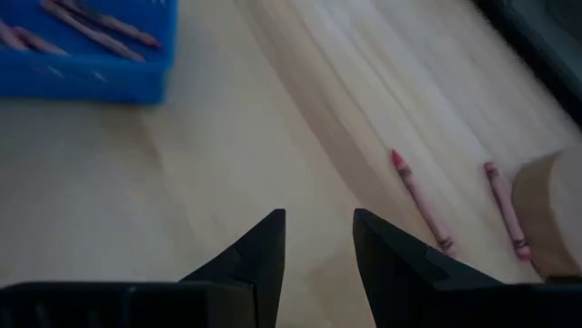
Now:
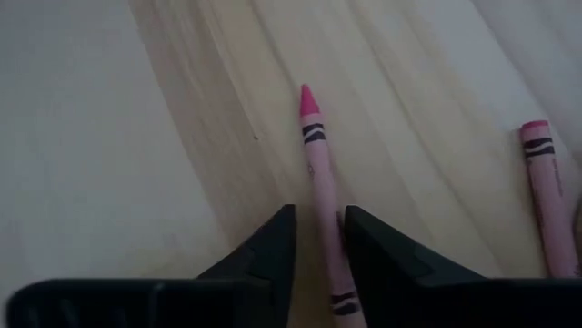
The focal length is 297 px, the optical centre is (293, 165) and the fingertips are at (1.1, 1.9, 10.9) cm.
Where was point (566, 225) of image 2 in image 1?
[512, 208]
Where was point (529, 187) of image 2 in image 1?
[493, 192]
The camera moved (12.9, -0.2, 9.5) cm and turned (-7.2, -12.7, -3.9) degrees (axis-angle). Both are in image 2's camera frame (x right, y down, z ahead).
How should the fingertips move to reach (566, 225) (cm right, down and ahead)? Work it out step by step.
Match in image 1: (512, 208)
Lens distortion: small
Corrected for the turn = (512, 208) rotated by (7.2, 12.7, 3.9) degrees = (628, 196)
Disparity in x = 628 - 566 = 62 px
Pixels from centre = 628 - 293 = 335 px
Depth = (focal length * move right - pixels from centre * move ahead) / disparity = (297 * 12.9 - 335 * 9.5) / 62 = (3831.3 - 3182.5) / 62 = 648.8 / 62 = 10.5 cm
Right of the camera = (x - centre x) * depth / focal length = (566 - 293) * 10.5 / 297 = 9.7 cm
Down from the camera = (y - centre y) * depth / focal length = (225 - 165) * 10.5 / 297 = 2.1 cm
From the fingertips = (right, down, depth) - fingertips = (9.7, 2.1, 10.5) - (1.1, 1.9, 10.9) = (8.6, 0.2, -0.4) cm
Between the fingers? no
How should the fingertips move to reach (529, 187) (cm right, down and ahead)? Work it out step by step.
Match in image 1: (493, 192)
Lens distortion: small
Corrected for the turn = (493, 192) rotated by (7.2, 12.7, 3.9) degrees = (604, 175)
Disparity in x = 604 - 529 = 75 px
Pixels from centre = 604 - 293 = 311 px
Depth = (focal length * move right - pixels from centre * move ahead) / disparity = (297 * 12.9 - 311 * 9.5) / 75 = (3831.3 - 2954.5) / 75 = 876.8 / 75 = 11.7 cm
Right of the camera = (x - centre x) * depth / focal length = (529 - 293) * 11.7 / 297 = 9.3 cm
Down from the camera = (y - centre y) * depth / focal length = (187 - 165) * 11.7 / 297 = 0.9 cm
From the fingertips = (right, down, depth) - fingertips = (9.3, 0.9, 11.7) - (1.1, 1.9, 10.9) = (8.2, -1.0, 0.8) cm
Between the fingers? no
